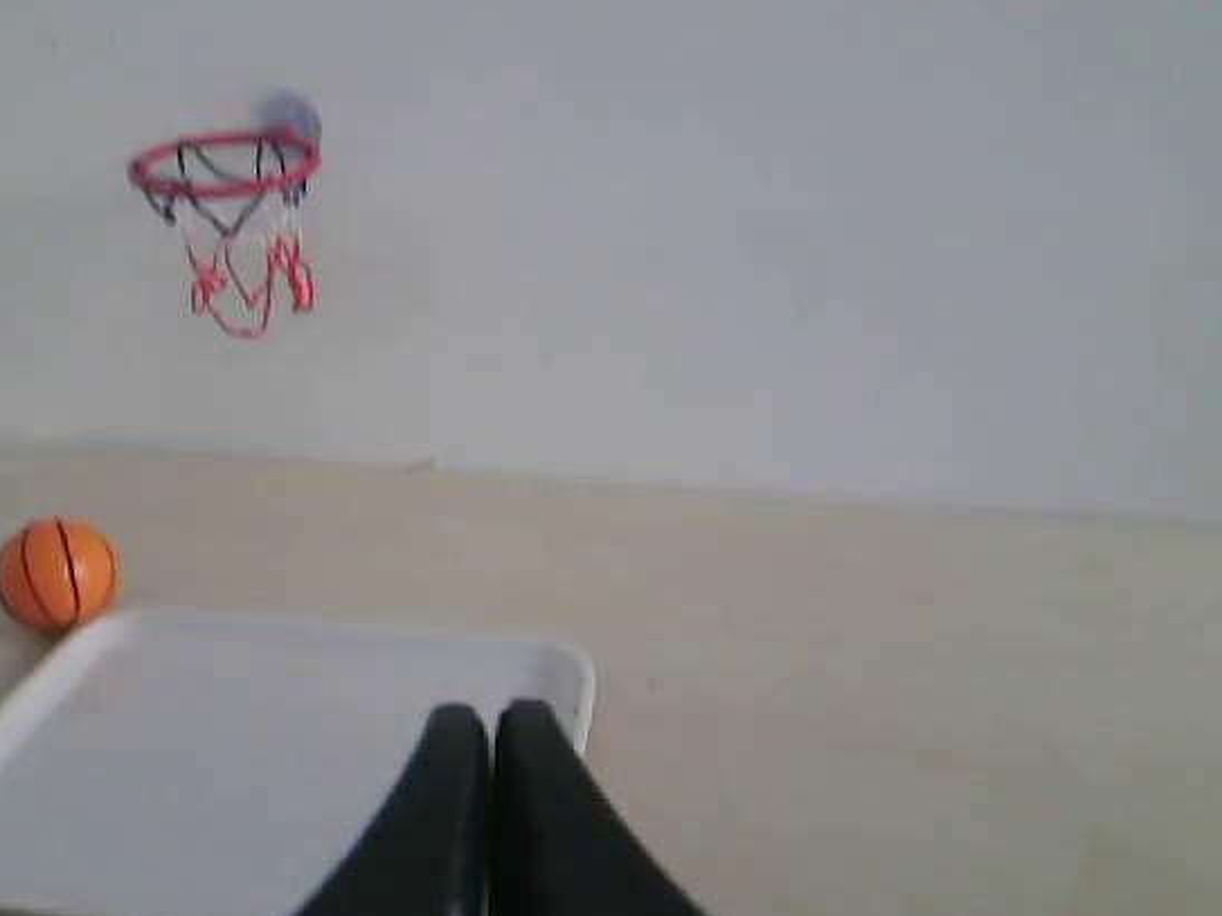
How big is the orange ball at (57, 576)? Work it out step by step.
Actual size: about 5.5 cm
Edges: (25, 528), (87, 620)
Size in the image = sqrt((87 - 25)^2 + (620 - 528)^2) = 111 px
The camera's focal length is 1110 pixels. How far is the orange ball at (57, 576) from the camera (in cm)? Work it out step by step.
Depth = focal length * actual size / size in the image = 1110 * 5.5 / 111 = 55.0 cm
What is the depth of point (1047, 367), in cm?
62.8
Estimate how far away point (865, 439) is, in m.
0.67
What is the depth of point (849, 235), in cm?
62.0
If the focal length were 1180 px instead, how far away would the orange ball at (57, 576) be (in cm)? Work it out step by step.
Depth = focal length * actual size / size in the image = 1180 * 5.5 / 111 = 58.5 cm
